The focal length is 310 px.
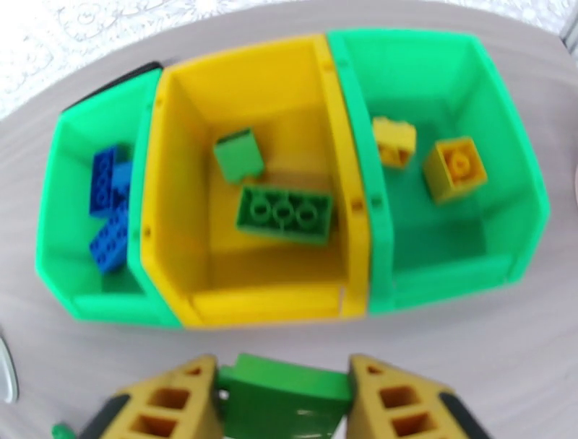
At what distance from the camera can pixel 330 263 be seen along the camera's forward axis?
211 mm

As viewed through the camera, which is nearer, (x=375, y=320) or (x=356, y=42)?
(x=356, y=42)

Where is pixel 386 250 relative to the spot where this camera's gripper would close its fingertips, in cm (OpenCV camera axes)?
(4.7, -3.5, 5.1)

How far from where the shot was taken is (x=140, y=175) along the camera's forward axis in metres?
0.167

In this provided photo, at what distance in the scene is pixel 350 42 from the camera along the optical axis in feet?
0.558

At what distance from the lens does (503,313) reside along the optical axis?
0.183 meters

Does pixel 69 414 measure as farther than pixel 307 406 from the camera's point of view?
Yes

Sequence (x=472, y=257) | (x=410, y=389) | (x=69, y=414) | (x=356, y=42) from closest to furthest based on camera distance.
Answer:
(x=410, y=389)
(x=356, y=42)
(x=472, y=257)
(x=69, y=414)

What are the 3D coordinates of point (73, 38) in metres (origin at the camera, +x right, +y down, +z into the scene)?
(-0.323, -0.278, 0.292)

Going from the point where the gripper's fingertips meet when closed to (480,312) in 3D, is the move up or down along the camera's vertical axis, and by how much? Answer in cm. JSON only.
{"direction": "down", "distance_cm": 2.2}

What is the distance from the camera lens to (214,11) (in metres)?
0.317

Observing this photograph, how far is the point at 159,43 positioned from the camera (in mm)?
303

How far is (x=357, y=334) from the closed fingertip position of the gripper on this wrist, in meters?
0.127

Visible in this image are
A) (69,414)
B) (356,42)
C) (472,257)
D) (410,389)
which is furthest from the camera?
(69,414)

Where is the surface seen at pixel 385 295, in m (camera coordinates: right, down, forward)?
(0.057, 0.042, 0.162)

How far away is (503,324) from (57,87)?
646 millimetres

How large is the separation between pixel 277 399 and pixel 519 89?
35.3 centimetres

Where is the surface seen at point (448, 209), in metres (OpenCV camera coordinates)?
(0.125, -0.010, 0.207)

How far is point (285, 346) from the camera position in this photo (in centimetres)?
20.8

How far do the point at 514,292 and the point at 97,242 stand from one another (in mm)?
359

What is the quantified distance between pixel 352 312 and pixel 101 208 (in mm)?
229

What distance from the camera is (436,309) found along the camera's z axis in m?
0.196

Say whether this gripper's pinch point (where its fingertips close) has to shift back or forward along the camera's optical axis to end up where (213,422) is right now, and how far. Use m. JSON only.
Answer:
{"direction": "back", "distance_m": 0.024}

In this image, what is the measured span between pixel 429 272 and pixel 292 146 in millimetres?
142

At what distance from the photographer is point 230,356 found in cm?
21.2

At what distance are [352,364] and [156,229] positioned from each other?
12.6 cm

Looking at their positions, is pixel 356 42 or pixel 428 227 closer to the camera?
pixel 356 42
